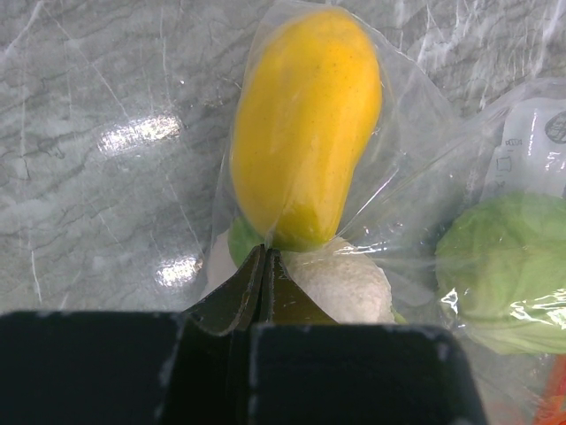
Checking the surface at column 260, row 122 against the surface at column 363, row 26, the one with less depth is the surface at column 260, row 122.
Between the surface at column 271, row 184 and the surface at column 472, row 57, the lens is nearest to the surface at column 271, row 184.
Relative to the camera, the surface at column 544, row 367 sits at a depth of 308 millimetres.
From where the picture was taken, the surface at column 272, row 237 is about 146 millimetres away.
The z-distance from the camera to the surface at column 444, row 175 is 237 millimetres.
